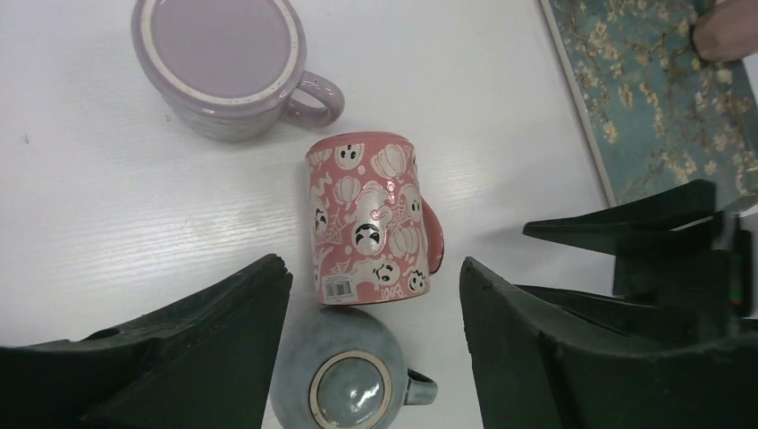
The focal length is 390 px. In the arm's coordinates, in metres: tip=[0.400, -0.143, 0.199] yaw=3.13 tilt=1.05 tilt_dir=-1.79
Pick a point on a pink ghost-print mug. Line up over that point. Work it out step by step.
Pink ghost-print mug: at (377, 241)
Spot straight below the gripper: (316, 264)
Gap right in the picture ≈ 0.035 m
Gap up in the picture ≈ 0.015 m
Picture right, in the arm's axes = (cos(yaw), sin(yaw)) = (cos(3.13), sin(3.13)) = (-1.000, 0.012)
Picture up, in the arm's axes = (-sin(yaw), cos(yaw)) = (-0.012, -1.000)
Move = gap right × picture right + gap up × picture up = 0.035 × (-1.000, 0.012) + 0.015 × (-0.012, -1.000) = (-0.035, -0.015) m
Goal = tip + move = (0.400, -0.143) + (-0.035, -0.015) = (0.365, -0.158) m
Length of the move = √((-0.035)² + (-0.015)²) = 0.038 m
Lined up already (within 0.02 m)? 0.038 ≥ 0.02, so no
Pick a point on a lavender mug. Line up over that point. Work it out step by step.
Lavender mug: at (219, 48)
Spot straight below the gripper: (316, 264)
Gap right in the picture ≈ -0.070 m
Gap up in the picture ≈ 0.131 m
Picture right, in the arm's axes = (cos(yaw), sin(yaw)) = (cos(3.13), sin(3.13)) = (-1.000, 0.012)
Picture up, in the arm's axes = (-sin(yaw), cos(yaw)) = (-0.012, -1.000)
Move = gap right × picture right + gap up × picture up = -0.070 × (-1.000, 0.012) + 0.131 × (-0.012, -1.000) = (0.068, -0.132) m
Goal = tip + move = (0.400, -0.143) + (0.068, -0.132) = (0.468, -0.275) m
Length of the move = √(0.068² + (-0.132)²) = 0.148 m
Lined up already (within 0.02 m)? 0.148 ≥ 0.02, so no
